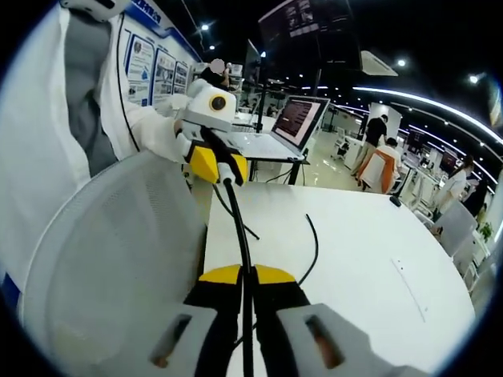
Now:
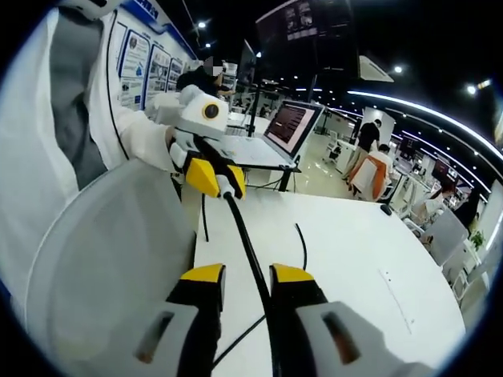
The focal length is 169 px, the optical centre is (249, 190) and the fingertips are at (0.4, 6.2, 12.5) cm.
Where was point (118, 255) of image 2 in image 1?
[127, 245]
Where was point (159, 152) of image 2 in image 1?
[169, 143]
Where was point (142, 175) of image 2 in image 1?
[153, 166]
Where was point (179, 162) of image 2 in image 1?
[183, 151]
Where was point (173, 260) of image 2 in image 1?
[184, 255]
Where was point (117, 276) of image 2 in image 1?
[126, 267]
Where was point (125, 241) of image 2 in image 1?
[135, 231]
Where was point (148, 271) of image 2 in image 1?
[158, 264]
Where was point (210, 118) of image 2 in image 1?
[217, 110]
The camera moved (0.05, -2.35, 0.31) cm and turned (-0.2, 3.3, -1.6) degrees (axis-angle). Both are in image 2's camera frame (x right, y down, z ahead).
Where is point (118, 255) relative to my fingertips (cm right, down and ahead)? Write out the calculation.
Same point in image 1: (127, 245)
Lens distortion: too large to triangulate
Depth by eye: about 17.6 cm
Right of the camera: about -19.2 cm
Down from the camera: about 9.6 cm
Offset = (right, down, depth) - fingertips = (-19.2, 9.6, 17.6) - (0.4, 6.2, 12.5) = (-19.6, 3.4, 5.1) cm
If I closed now, would that point be between the fingertips? no
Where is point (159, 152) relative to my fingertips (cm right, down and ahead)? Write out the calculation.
Same point in image 1: (169, 143)
Lens distortion: too large to triangulate
Depth by eye: about 25.8 cm
Right of the camera: about -15.6 cm
Down from the camera: about -6.6 cm
Offset = (right, down, depth) - fingertips = (-15.6, -6.6, 25.8) - (0.4, 6.2, 12.5) = (-16.0, -12.8, 13.3) cm
If I closed now, would that point be between the fingertips? no
